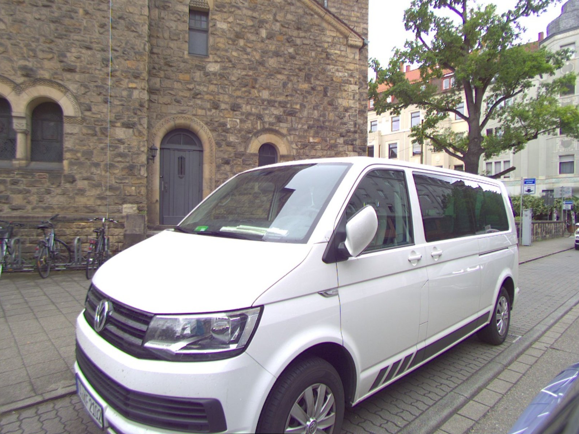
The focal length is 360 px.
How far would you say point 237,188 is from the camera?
3473 millimetres

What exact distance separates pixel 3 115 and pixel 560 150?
43481 millimetres

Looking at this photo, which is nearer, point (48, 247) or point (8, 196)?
point (48, 247)

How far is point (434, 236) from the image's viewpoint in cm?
303

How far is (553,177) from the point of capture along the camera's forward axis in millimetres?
36920

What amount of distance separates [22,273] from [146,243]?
6.26 m

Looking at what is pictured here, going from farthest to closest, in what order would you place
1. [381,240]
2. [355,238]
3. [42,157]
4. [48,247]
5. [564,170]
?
[564,170]
[42,157]
[48,247]
[355,238]
[381,240]

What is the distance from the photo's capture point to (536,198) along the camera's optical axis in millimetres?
37590

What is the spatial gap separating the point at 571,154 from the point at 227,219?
43162 mm

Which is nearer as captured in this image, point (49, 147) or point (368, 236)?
point (368, 236)

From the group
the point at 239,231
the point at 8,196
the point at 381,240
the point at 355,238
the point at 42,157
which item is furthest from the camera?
the point at 42,157

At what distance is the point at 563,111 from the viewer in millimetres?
23729

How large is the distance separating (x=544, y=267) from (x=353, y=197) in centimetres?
1083

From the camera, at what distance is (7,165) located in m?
7.78

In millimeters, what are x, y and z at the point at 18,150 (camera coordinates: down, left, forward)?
(-1456, 6206, 7801)

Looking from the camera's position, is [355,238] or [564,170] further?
[564,170]

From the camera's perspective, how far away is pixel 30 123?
8124 mm

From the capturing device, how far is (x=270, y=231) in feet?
7.34

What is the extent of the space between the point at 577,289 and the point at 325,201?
306 inches

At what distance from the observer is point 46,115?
828cm

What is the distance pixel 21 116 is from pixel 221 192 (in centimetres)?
724

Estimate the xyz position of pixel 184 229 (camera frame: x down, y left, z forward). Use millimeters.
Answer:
(100, 846, 2833)

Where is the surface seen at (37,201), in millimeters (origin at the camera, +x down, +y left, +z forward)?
(-341, 5762, 7855)
